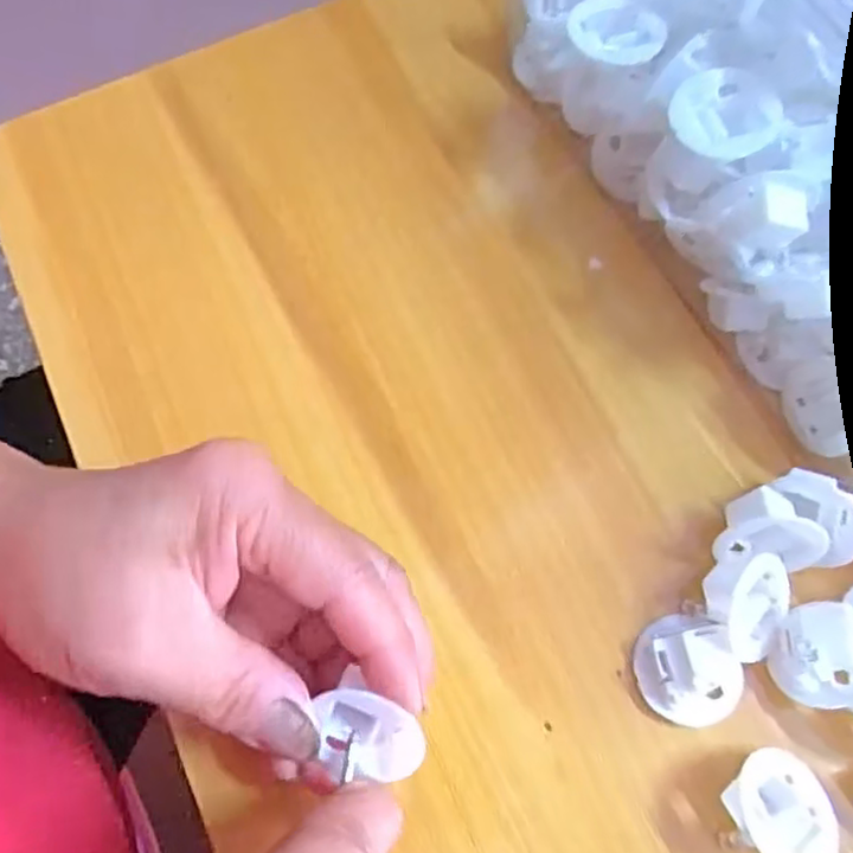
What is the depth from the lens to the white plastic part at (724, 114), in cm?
25.2
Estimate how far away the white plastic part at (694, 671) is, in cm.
24.6
